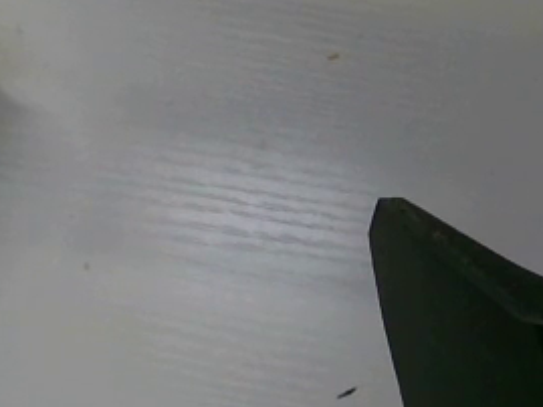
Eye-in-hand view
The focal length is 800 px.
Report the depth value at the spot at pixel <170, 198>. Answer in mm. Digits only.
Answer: 245
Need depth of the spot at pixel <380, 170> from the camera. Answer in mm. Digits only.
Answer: 250
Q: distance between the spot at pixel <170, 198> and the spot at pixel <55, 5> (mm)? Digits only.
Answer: 69
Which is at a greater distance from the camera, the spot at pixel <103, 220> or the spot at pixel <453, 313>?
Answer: spot at pixel <103, 220>
